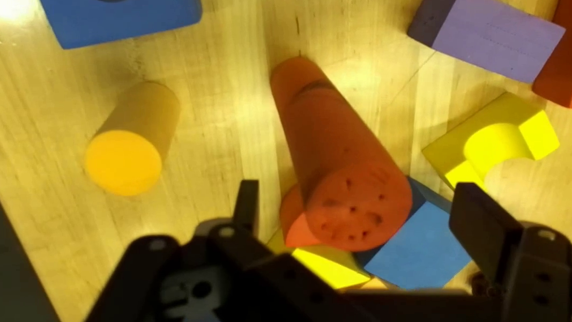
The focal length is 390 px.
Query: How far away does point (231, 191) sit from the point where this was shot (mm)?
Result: The camera is 303 mm from point (231, 191).
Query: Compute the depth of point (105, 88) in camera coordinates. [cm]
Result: 25.4 cm from the camera.
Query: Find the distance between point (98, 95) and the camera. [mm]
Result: The camera is 256 mm from point (98, 95).
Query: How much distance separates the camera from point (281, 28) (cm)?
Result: 25.0 cm from the camera.
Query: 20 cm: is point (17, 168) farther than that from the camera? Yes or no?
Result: Yes
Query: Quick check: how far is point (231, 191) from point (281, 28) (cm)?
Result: Approximately 12.7 cm.
